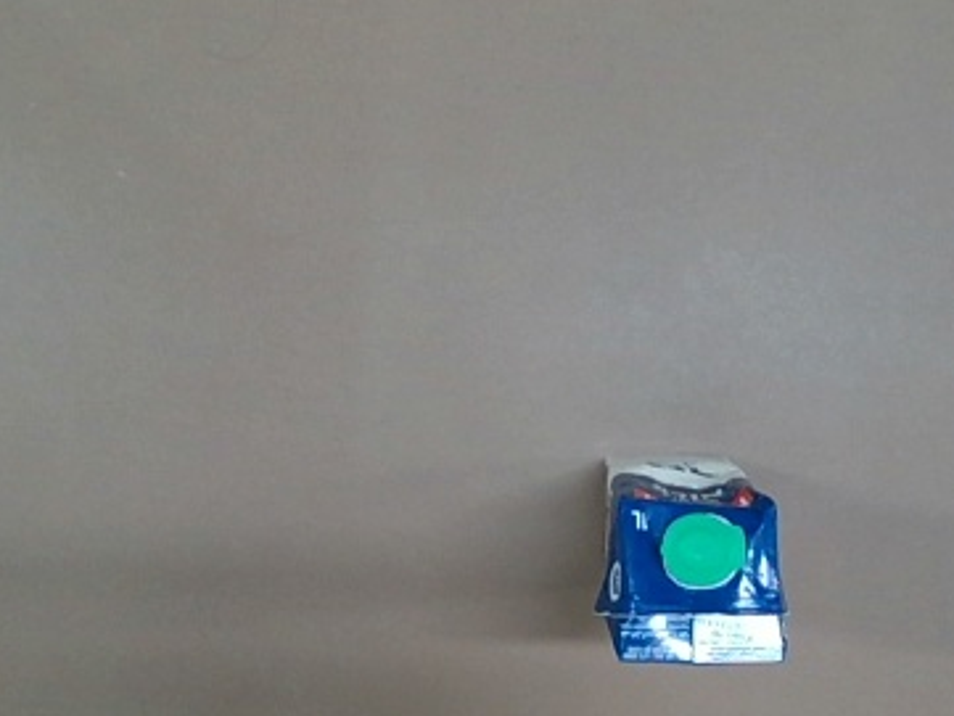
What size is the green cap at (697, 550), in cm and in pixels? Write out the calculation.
Physical size ≈ 3.6 cm
Edge pixels: (661, 550), (746, 550)
Size in the image = 746 − 661 = 85 px
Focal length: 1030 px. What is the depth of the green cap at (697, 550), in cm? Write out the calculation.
Depth = focal length × physical size / size in the image = 1030 × 3.6 / 85 = 43.6 cm
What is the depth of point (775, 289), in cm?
62.7
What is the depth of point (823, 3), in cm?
61.4
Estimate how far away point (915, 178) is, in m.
0.62
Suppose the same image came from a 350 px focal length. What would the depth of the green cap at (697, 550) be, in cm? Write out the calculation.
Depth = focal length × physical size / size in the image = 350 × 3.6 / 85 = 14.8 cm
